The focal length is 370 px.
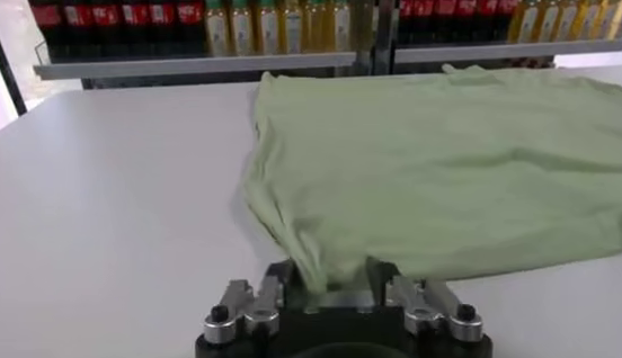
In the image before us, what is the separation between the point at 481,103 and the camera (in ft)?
1.73

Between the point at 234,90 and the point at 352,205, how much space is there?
33.7cm

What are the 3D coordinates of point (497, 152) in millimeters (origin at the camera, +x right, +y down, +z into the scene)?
(191, -27, 378)

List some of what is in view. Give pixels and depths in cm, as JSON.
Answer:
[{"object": "shirt", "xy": [454, 162], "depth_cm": 36.5}]

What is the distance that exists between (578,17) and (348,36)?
0.79 metres

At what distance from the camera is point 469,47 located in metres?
1.17

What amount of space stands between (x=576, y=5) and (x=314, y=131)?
4.068 ft

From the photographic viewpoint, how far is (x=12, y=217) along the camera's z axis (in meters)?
0.29

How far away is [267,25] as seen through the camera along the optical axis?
1.05m

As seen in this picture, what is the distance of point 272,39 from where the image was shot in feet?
3.51

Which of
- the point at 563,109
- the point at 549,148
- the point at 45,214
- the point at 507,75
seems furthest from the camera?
the point at 507,75

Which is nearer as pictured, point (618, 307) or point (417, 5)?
point (618, 307)

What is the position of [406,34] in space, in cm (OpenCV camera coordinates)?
(29.6, -44.8, 114.7)

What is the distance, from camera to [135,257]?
0.26 m

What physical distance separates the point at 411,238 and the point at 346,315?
127 millimetres

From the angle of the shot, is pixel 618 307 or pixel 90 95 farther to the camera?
pixel 90 95

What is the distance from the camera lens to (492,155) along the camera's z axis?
371 millimetres

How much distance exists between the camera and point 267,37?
106.5 cm
